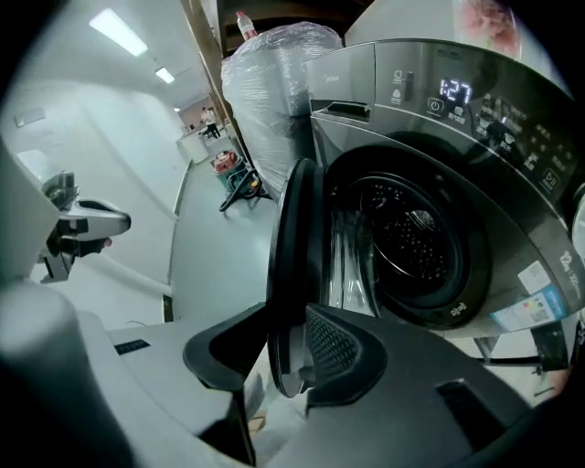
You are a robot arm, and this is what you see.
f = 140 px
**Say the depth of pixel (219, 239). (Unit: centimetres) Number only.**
110.1

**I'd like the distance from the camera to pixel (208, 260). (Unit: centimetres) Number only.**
100.6

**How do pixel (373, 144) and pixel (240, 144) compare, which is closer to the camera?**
pixel (373, 144)

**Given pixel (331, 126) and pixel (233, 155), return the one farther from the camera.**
pixel (233, 155)

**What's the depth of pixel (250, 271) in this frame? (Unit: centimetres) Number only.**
88.0

